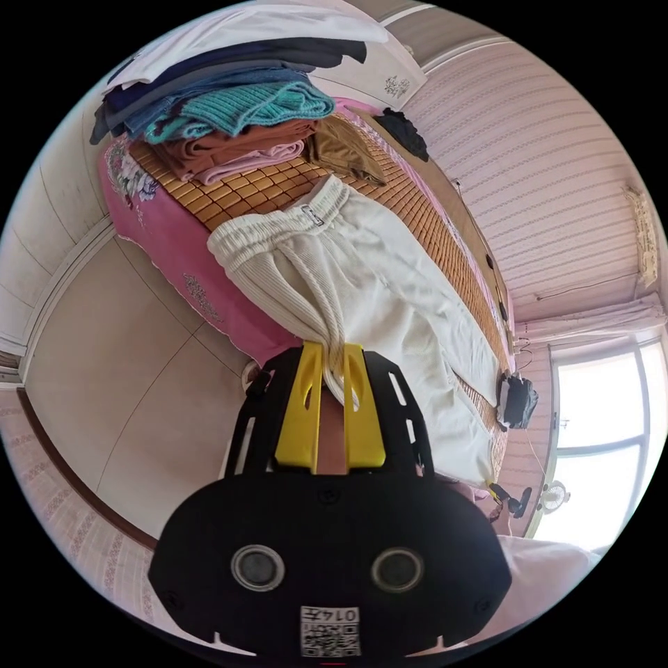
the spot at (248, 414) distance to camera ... 2.8 in
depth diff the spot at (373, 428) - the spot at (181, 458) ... -17.2 in
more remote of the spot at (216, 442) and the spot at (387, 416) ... The spot at (216, 442)
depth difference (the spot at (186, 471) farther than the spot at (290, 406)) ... 16.8 in
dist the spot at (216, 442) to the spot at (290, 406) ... 30.3 in
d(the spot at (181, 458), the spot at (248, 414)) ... 31.9 in
